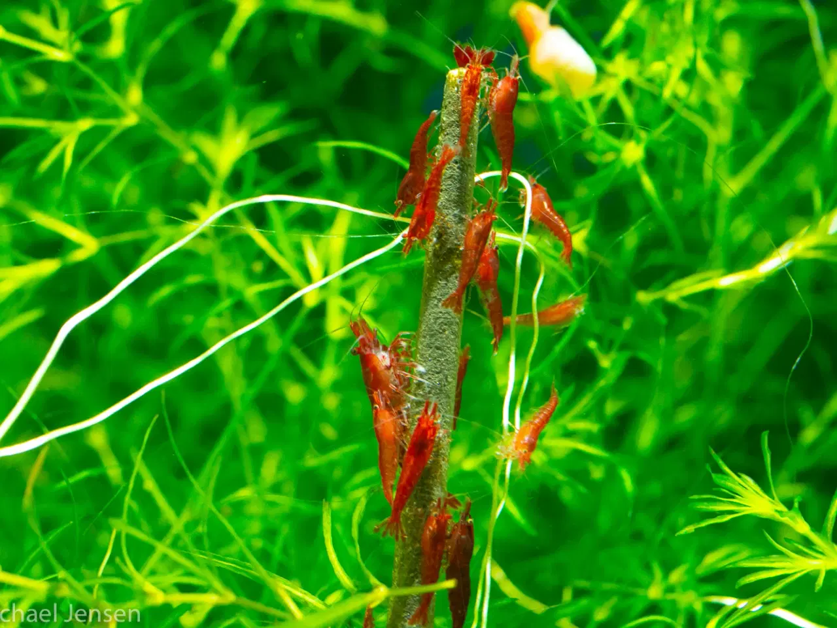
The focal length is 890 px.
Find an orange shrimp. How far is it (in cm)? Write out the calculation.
Position in the image: (412, 468)
Edges: (390, 534), (433, 404)
Apparent size = √((433 − 390)² + (534 − 404)²) = 137 px
True size ≈ 2.1 cm
Depth = focal length × true size / apparent size = 890 × 2.1 / 137 = 13.6 cm
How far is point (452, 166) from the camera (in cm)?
14.0
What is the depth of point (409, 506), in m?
0.143
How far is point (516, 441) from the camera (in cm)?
16.3
